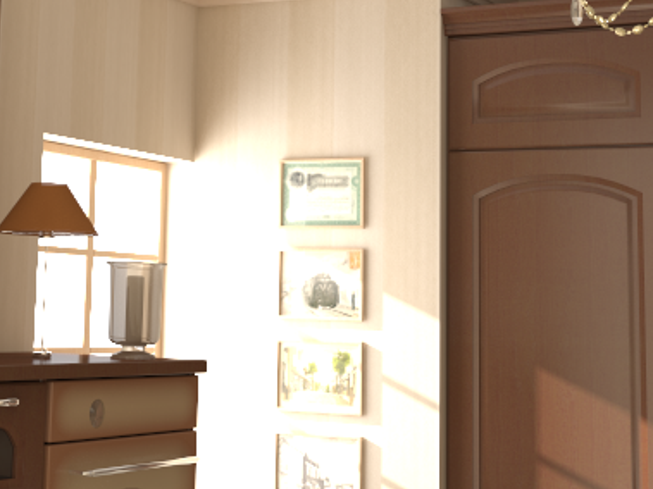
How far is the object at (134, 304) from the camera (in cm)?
355.5
